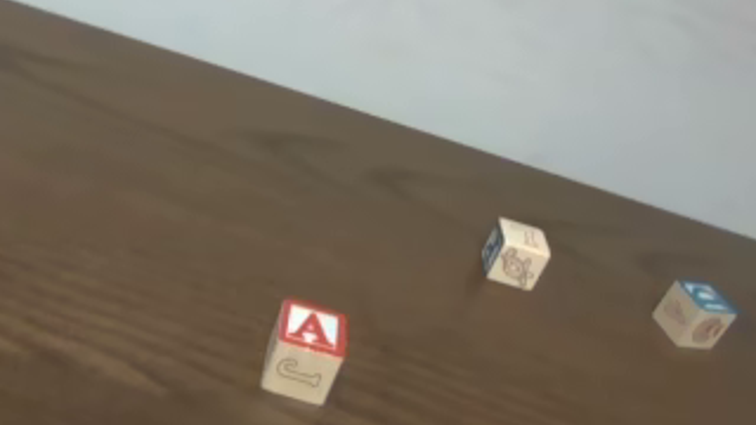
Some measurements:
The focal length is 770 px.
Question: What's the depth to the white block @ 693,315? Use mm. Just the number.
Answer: 465

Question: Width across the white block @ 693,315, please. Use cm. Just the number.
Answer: 4

